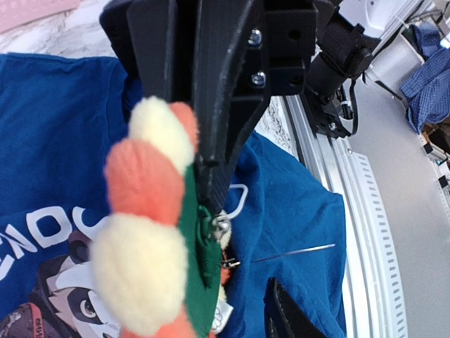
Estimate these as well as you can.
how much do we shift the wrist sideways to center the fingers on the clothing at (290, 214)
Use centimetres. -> Right 6.1cm
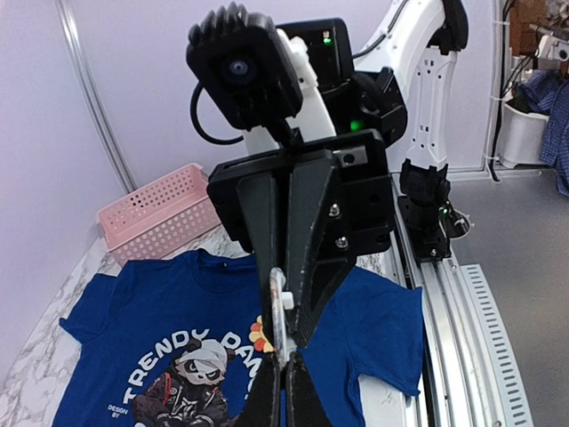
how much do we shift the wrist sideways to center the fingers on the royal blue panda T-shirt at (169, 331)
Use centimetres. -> Left 18.2cm
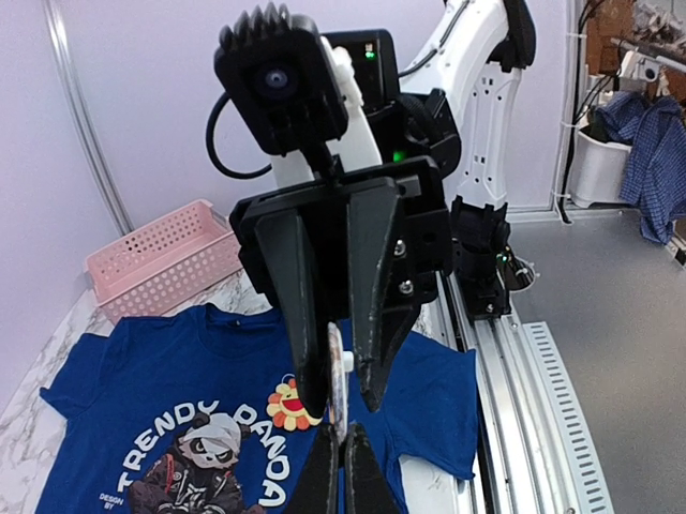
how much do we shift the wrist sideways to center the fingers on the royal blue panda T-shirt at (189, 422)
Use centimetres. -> Left 18.9cm
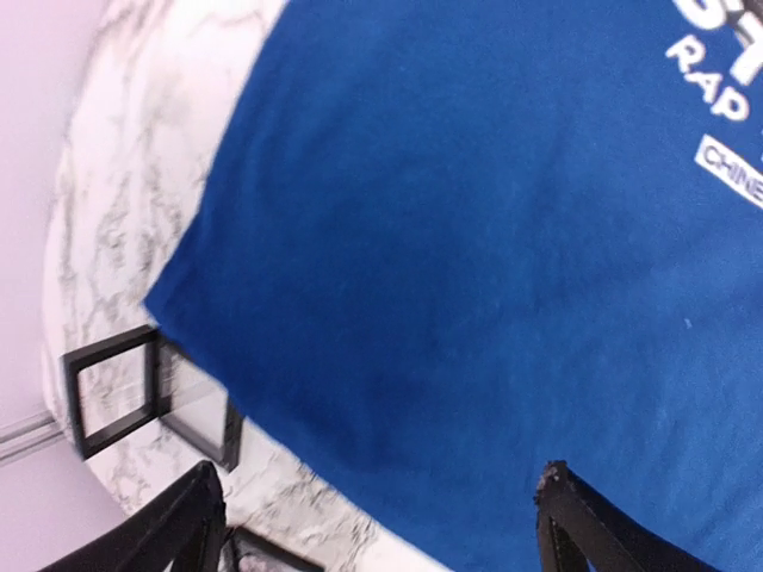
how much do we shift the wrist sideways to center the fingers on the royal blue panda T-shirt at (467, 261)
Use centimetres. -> Right 3.3cm
